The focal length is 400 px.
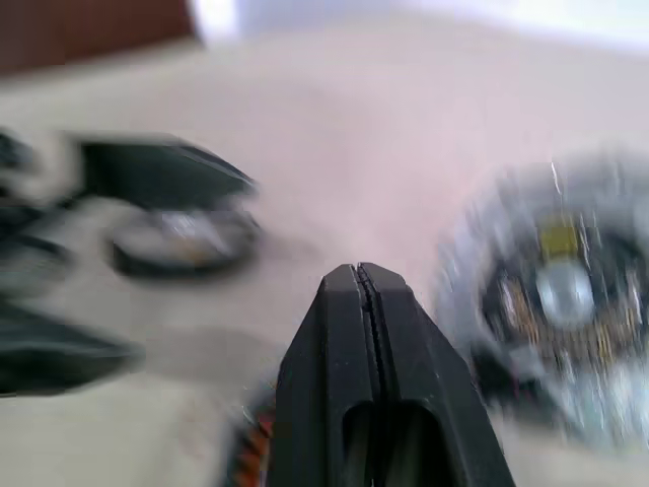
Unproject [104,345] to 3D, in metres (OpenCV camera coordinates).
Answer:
(-0.056, 0.027, 0.103)

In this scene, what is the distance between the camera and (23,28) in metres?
0.859

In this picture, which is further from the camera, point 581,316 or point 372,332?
point 581,316

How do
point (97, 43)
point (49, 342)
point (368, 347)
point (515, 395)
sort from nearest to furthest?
point (368, 347) < point (49, 342) < point (515, 395) < point (97, 43)

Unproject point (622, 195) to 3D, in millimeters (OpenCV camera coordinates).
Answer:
(103, -16, 136)

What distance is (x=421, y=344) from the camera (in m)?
0.067

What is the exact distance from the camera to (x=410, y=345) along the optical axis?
2.59 inches

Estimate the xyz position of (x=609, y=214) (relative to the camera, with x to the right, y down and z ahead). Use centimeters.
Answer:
(10.1, -1.0, 13.8)

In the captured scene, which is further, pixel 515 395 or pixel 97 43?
pixel 97 43

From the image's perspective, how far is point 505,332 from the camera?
147mm

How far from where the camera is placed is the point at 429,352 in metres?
0.066

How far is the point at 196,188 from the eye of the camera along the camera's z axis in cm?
15.4

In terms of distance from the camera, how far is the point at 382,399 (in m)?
0.061

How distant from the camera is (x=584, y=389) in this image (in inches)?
5.01

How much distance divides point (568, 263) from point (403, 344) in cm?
11.0

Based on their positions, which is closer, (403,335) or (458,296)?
(403,335)

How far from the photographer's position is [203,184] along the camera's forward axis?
0.152m

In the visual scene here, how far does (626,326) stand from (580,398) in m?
0.028

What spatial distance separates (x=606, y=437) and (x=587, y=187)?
0.083 meters

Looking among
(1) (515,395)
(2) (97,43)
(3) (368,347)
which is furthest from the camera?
(2) (97,43)

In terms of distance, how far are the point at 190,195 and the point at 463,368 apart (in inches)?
4.84

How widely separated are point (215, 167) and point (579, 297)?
0.454 feet
